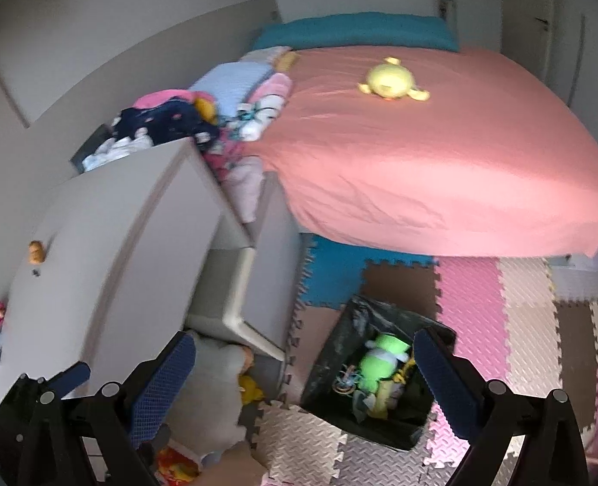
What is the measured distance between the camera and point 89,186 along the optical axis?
42.0 cm

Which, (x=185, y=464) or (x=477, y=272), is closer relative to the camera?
(x=185, y=464)

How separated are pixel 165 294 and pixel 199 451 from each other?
58.7 centimetres

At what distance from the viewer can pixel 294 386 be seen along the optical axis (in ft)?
2.63

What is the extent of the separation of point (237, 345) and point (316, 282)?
403mm

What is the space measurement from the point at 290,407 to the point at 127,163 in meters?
0.82

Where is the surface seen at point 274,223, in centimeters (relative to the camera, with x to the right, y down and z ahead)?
(-7.2, -5.8, 78.3)

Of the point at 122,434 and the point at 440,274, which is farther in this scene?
the point at 440,274

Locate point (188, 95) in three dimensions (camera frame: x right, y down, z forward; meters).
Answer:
(-0.307, -0.413, 0.609)

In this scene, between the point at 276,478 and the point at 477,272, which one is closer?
the point at 276,478

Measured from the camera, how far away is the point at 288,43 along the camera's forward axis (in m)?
1.39

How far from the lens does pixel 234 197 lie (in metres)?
0.68

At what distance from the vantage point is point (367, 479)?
552mm

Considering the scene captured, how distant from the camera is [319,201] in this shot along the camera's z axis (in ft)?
2.71

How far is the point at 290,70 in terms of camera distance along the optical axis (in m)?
1.19

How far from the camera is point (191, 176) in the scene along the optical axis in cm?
39.8

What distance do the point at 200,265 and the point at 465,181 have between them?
71.9cm

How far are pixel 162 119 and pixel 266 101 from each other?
41.3cm

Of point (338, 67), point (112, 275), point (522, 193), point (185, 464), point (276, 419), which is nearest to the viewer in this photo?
point (112, 275)

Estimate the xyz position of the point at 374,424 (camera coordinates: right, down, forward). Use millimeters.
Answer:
(210, 502, 590)

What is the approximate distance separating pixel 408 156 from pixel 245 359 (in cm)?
76.2

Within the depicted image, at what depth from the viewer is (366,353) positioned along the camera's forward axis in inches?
29.26

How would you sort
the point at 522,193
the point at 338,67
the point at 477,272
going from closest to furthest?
the point at 522,193 → the point at 477,272 → the point at 338,67
